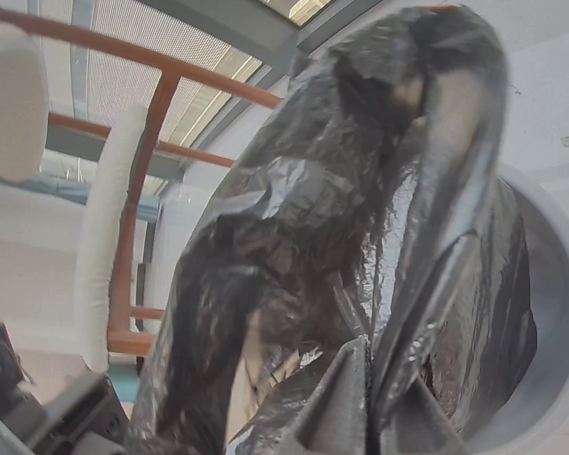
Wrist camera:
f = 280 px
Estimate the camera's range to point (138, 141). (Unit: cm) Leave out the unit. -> 34.6
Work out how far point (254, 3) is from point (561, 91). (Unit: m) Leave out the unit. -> 0.771
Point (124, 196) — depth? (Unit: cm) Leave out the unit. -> 31.0
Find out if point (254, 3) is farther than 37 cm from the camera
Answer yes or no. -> Yes.
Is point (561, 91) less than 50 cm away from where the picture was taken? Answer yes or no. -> Yes.
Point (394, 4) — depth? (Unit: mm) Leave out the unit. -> 511
